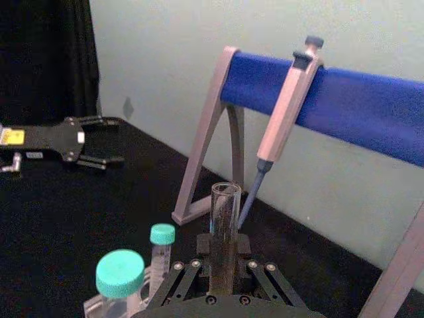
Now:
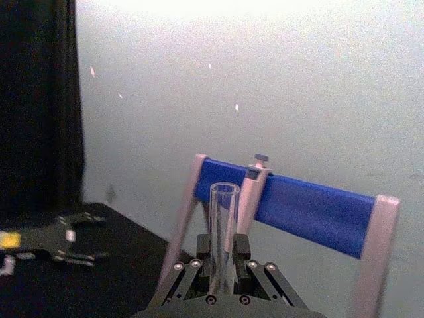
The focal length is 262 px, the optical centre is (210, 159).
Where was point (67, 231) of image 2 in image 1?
[78, 133]
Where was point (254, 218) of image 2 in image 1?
[296, 122]
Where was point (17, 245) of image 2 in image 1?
[22, 143]
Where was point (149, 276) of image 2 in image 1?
[168, 188]
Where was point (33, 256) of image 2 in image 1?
[41, 155]
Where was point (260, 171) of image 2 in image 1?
[310, 60]
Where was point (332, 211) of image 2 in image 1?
[408, 110]
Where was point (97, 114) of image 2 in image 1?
[107, 15]
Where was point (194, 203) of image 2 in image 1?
[220, 107]
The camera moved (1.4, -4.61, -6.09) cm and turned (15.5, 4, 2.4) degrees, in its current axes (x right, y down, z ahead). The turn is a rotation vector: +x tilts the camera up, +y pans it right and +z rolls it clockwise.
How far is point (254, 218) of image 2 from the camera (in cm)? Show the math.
Match in image 1: (296, 122)
Lens distortion: small
Without the rotation = (296, 122) rotated by (-15.5, -4, -2.4) degrees = (276, 190)
Parallax in y = 190 − 218 = -28 px
Pixels from centre = 190 − 159 = 31 px
Depth = (focal length × move down − pixels from centre × move ahead) / parallax = (262 × (-4.61) − 31 × (-6.09)) / (-28) = (-1207.82 − (-188.79)) / (-28) = -1019.03 / (-28) = 36.4 cm
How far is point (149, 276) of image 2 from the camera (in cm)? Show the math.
Match in image 1: (168, 188)
Lens distortion: small
Without the rotation = (168, 188) rotated by (-15.5, -4, -2.4) degrees = (148, 267)
Parallax in y = 267 − 276 = -9 px, too small to triangulate
Estimated depth ≈ 55.0 cm
